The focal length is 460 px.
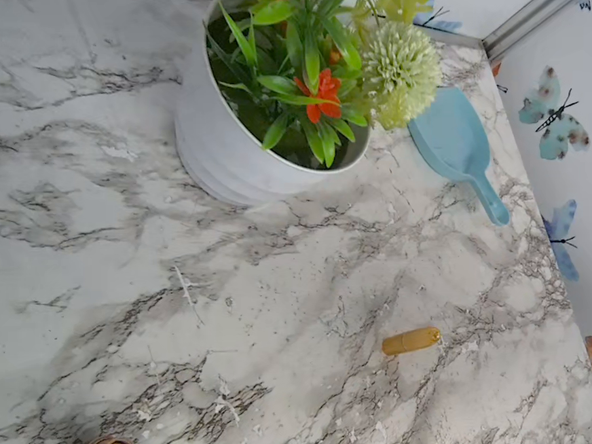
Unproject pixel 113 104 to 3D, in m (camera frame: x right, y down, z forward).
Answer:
(-0.126, -0.077, 0.411)

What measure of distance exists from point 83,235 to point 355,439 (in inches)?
10.25

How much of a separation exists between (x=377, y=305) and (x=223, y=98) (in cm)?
24.6

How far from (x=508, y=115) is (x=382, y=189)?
17.33 inches

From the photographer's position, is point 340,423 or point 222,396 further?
point 340,423

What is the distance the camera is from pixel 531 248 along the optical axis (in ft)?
2.18

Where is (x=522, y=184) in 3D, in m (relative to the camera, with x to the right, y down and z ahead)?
(0.370, -0.063, 0.702)

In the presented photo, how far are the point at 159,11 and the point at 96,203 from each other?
175 mm

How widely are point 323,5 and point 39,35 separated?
21.9 centimetres

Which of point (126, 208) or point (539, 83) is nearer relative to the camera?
point (126, 208)

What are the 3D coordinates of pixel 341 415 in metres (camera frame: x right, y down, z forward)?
(0.040, 0.166, 0.409)

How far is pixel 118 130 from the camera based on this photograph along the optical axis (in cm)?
40.5

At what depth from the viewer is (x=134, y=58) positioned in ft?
1.42

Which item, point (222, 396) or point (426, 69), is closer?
point (426, 69)

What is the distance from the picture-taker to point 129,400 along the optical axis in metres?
0.34

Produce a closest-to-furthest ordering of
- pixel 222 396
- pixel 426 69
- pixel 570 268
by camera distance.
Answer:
pixel 426 69
pixel 222 396
pixel 570 268

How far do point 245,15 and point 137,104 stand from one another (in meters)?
0.13

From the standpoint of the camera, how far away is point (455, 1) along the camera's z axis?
2.160 feet

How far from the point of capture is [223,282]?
40.1 cm

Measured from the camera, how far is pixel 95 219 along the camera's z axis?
374 mm

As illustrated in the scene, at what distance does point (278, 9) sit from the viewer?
0.27 meters

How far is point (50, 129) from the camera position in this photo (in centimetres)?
38.4

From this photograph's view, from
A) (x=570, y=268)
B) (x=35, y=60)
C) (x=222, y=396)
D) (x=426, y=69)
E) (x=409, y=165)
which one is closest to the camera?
(x=426, y=69)
